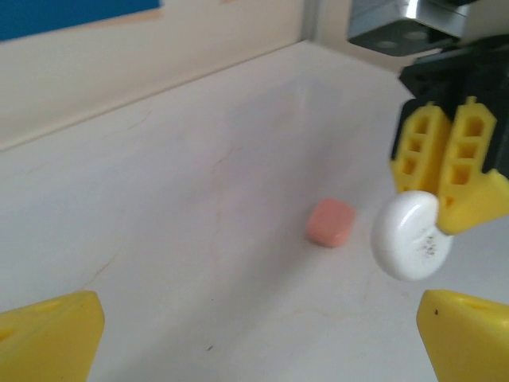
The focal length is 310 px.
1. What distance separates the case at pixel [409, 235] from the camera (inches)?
It's roughly 6.1 in from the lens.
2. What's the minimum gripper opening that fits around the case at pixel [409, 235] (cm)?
About 3.6 cm, judging by the image.
